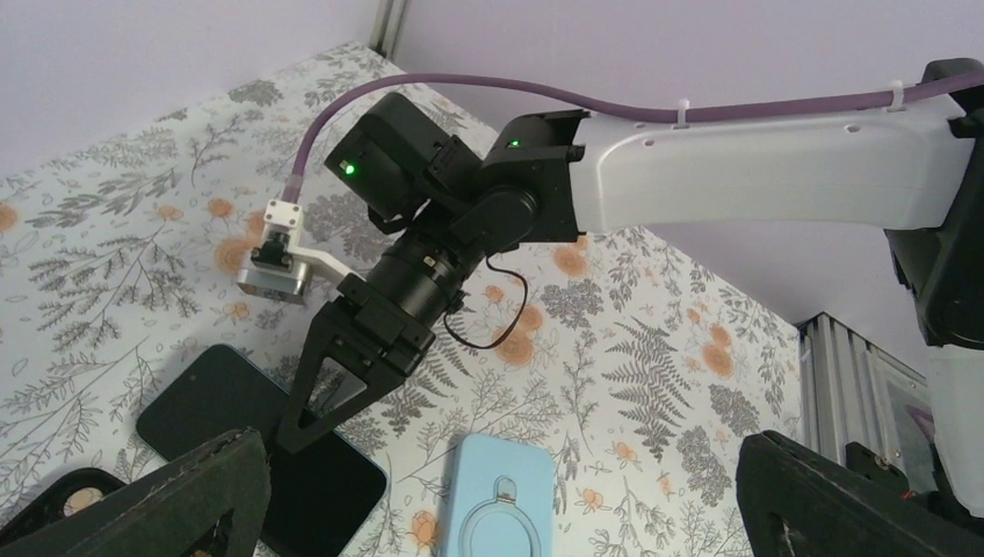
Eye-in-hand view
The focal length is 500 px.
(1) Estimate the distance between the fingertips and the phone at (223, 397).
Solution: approx. 290mm
